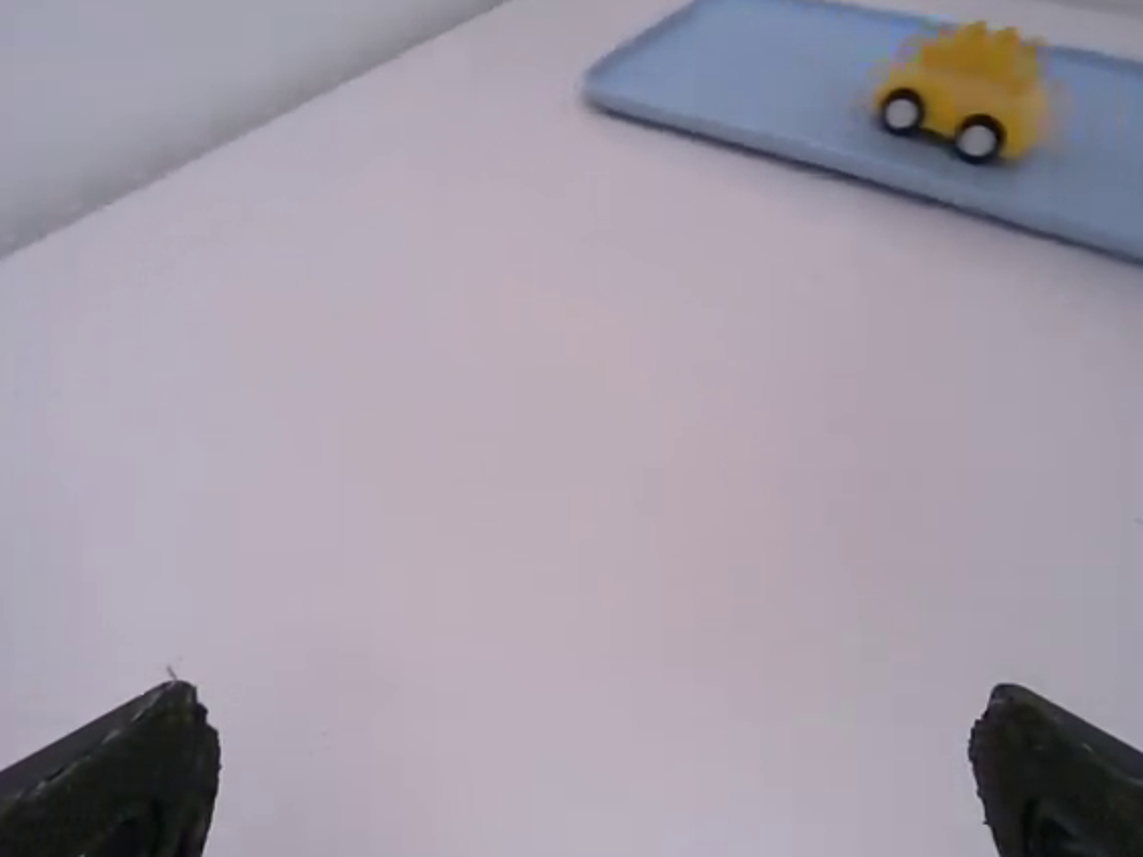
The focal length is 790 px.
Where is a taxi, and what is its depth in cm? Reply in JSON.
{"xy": [971, 92], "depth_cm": 45.2}
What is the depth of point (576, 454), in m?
0.295
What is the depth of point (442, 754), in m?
0.216
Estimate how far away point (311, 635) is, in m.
0.239
